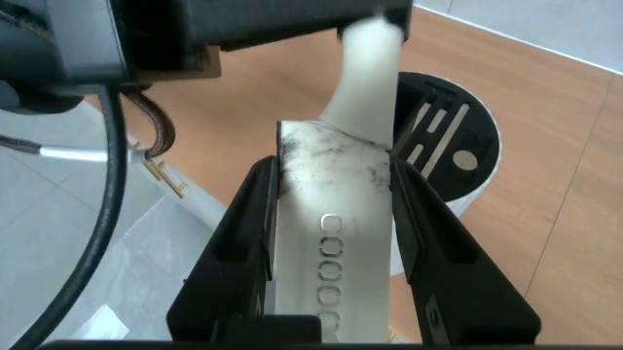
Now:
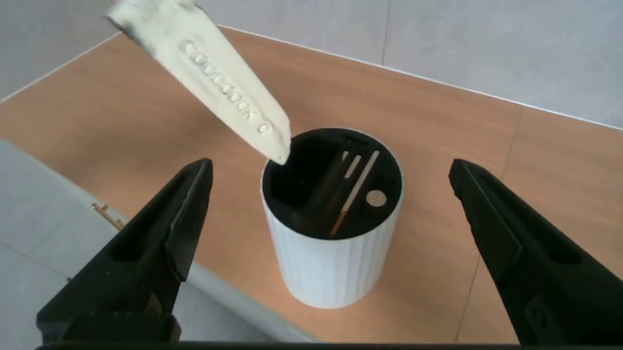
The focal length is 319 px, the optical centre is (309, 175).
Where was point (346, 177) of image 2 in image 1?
[429, 131]
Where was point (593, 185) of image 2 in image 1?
out of view
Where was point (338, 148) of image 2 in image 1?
[421, 96]
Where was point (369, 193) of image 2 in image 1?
[457, 153]
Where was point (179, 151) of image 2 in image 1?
[217, 91]
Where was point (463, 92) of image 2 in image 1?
[543, 53]
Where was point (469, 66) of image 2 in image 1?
[560, 20]
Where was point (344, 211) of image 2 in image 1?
[427, 170]
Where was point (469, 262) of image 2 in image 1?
[535, 244]
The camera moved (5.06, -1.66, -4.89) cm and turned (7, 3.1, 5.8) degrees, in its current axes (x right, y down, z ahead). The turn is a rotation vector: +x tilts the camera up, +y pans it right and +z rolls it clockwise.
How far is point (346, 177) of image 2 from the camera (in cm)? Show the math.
In image 1: (429, 131)
Lens distortion: small
With the camera's turn undone = (429, 131) rotated by (-7, -3.1, -5.8) degrees = (406, 160)
Parallax in x = 406 - 346 = 60 px
Pixels from centre = 406 - 309 = 97 px
Depth = (focal length · move right - pixels from centre · move ahead) / parallax = (319 · 5.06 - 97 · (-4.89)) / 60 = (1614.14 - (-474.33)) / 60 = 2088.47 / 60 = 34.8 cm
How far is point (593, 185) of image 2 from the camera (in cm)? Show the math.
In image 1: out of view, so can't triangulate
Depth ≈ 55.0 cm
